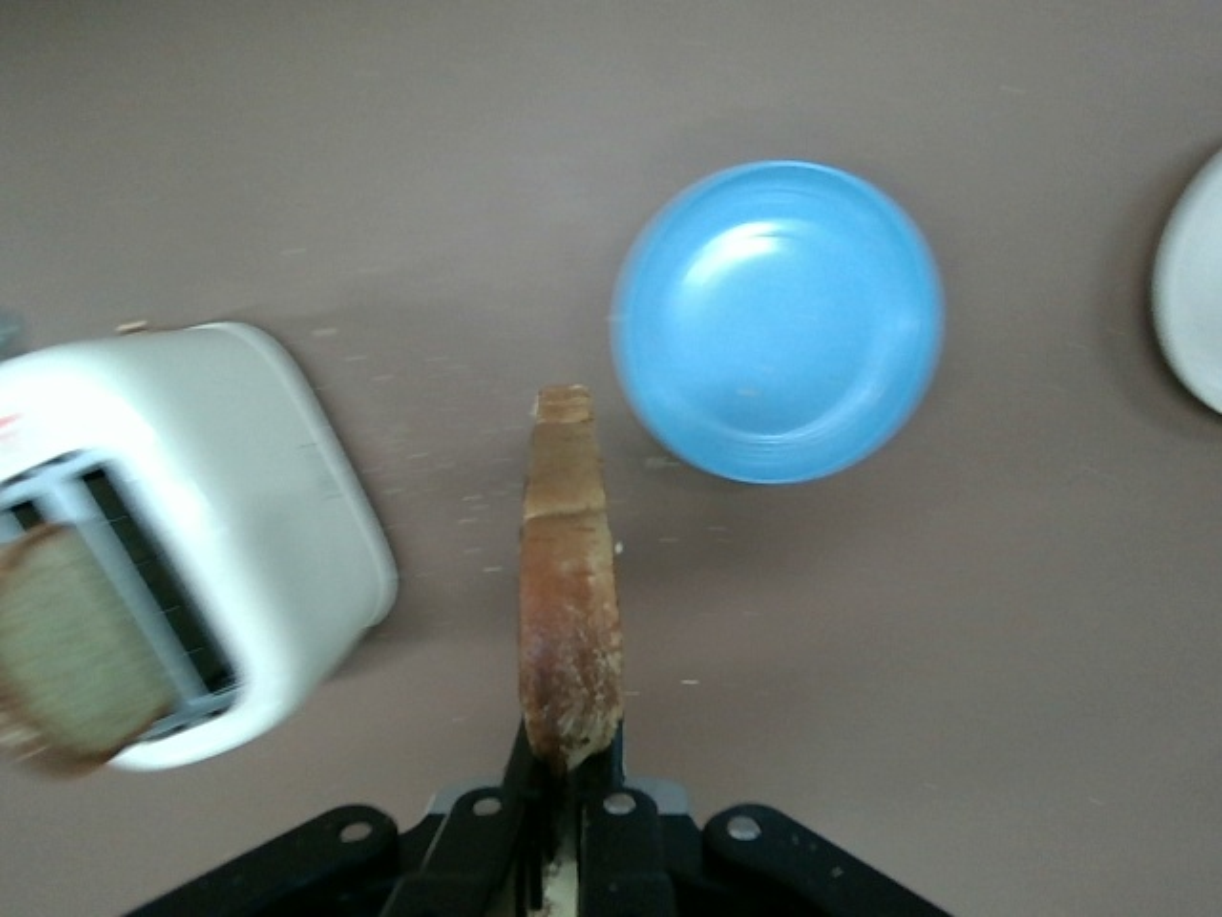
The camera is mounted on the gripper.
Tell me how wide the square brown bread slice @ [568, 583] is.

About 0.018 m

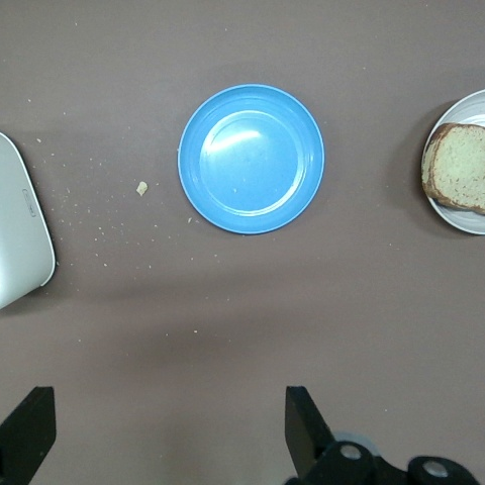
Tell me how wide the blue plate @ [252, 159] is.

About 0.198 m

